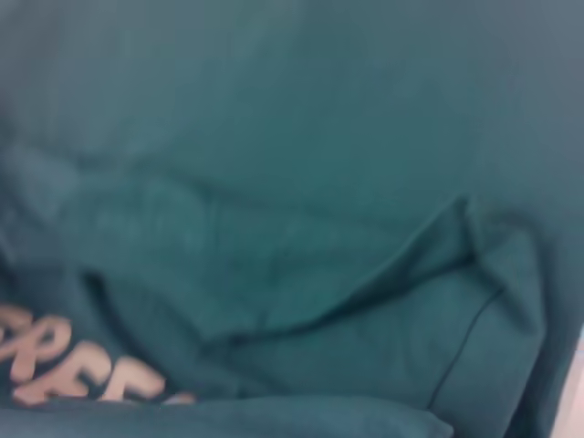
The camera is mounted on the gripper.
[request] distance camera the spot at x=338, y=57
Give it in centimetres.
[reply] 34.6cm
[request] Let me know the depth of the spot at x=520, y=219. Give it in centimetres.
[reply] 27.7cm
[request] The spot at x=207, y=97 vs the spot at x=331, y=184: is the first one nearer the camera? Return a boolean.
[reply] False
